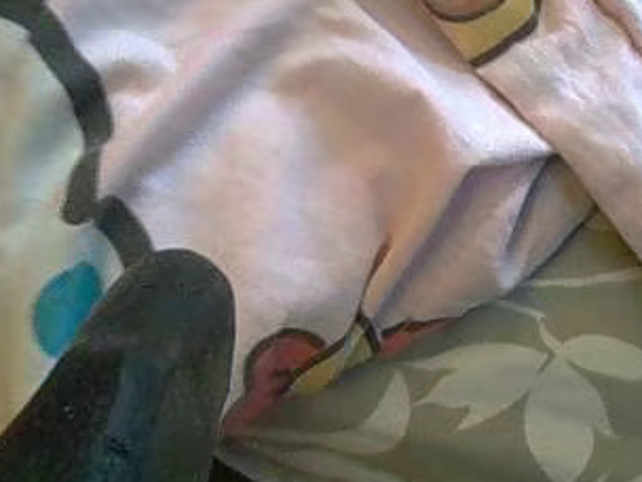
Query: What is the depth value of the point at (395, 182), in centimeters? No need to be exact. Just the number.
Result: 25
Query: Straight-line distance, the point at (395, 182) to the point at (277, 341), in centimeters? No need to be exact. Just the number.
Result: 6
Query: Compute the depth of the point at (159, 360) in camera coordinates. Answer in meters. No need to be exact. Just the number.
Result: 0.08
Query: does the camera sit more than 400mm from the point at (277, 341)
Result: no
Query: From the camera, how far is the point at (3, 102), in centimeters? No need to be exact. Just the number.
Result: 24
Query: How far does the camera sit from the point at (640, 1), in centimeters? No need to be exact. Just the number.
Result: 26
